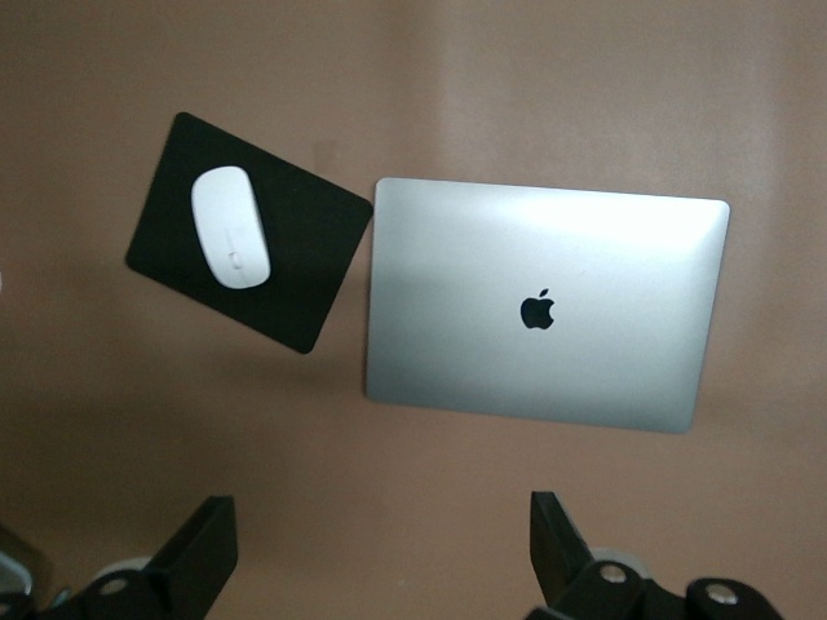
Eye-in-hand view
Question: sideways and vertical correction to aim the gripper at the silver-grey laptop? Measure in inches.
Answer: right by 4.2 / up by 1.9

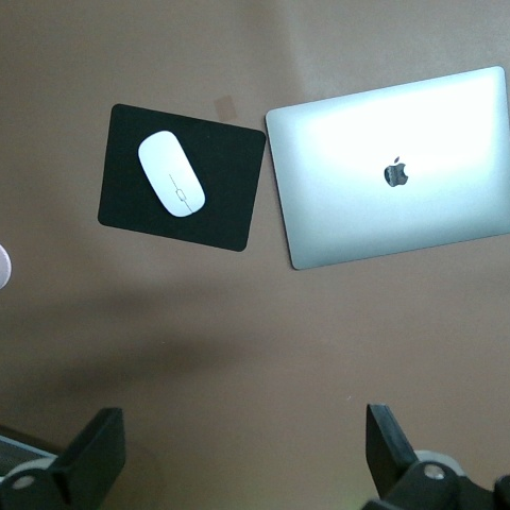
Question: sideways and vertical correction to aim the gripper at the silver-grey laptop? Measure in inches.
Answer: right by 7.0 / up by 5.8

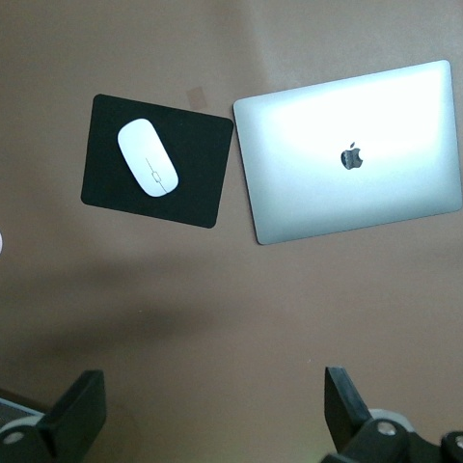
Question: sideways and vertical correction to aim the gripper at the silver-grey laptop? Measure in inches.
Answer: right by 7.0 / up by 5.8

